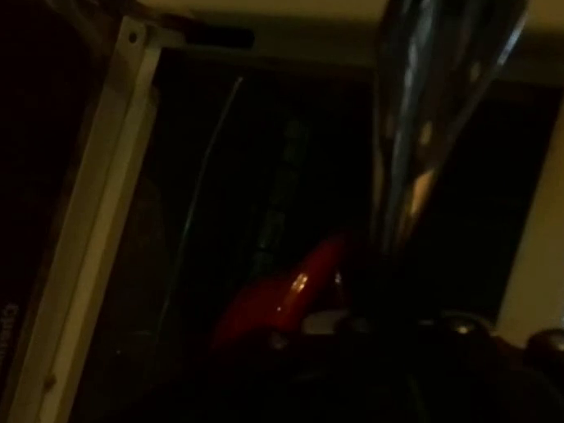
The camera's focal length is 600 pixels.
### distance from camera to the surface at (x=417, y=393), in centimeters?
9.8 cm

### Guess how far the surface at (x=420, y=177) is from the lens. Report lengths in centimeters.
14.4 cm

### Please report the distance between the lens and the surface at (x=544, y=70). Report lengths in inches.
6.6 in

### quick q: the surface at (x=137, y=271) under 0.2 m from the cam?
no

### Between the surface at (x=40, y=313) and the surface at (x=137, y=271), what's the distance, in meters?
0.052 m

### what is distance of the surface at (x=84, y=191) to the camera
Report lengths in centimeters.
23.3 cm

